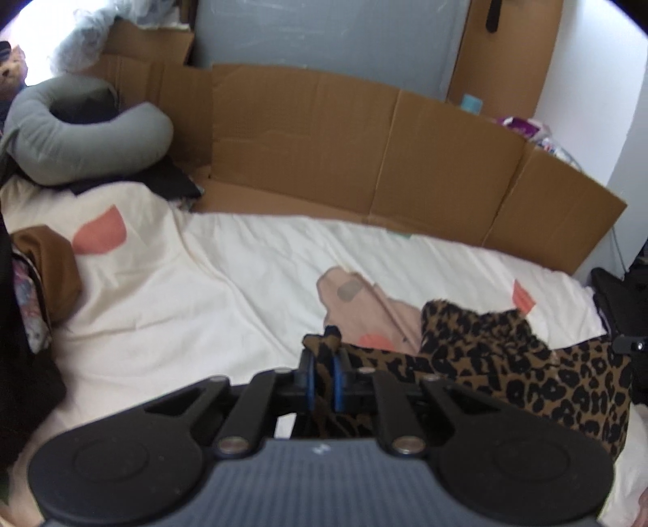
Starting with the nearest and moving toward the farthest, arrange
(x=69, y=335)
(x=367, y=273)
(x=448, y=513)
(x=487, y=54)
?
(x=448, y=513) < (x=69, y=335) < (x=367, y=273) < (x=487, y=54)

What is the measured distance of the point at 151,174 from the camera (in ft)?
1.183

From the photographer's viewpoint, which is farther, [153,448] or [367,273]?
[367,273]

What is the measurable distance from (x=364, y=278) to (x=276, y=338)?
0.122 m

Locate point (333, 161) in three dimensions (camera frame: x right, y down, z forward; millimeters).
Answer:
(20, -196, 442)

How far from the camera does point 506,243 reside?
444mm

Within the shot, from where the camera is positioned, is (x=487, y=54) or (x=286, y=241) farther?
(x=487, y=54)

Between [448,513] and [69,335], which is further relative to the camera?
[69,335]

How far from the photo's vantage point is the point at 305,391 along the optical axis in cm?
9.7

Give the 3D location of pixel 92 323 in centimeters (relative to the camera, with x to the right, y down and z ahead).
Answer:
(-21.4, 3.5, 21.9)

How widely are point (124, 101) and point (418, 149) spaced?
0.512 metres

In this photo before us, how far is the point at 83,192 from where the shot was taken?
270 millimetres

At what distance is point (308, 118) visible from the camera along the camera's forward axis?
1.328ft

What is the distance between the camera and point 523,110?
1.727 ft

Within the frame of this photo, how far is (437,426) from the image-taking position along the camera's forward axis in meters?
0.071

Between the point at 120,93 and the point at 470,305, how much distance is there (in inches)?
25.95

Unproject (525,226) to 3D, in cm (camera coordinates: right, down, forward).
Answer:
(34.3, -10.0, 40.8)

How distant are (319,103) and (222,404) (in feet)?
1.420

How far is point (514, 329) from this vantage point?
26.3cm

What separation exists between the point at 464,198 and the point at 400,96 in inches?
7.32

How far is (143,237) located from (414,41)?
1.533 ft

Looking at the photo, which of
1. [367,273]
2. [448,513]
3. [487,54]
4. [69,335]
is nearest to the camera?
[448,513]

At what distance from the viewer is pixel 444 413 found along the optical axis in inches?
2.71
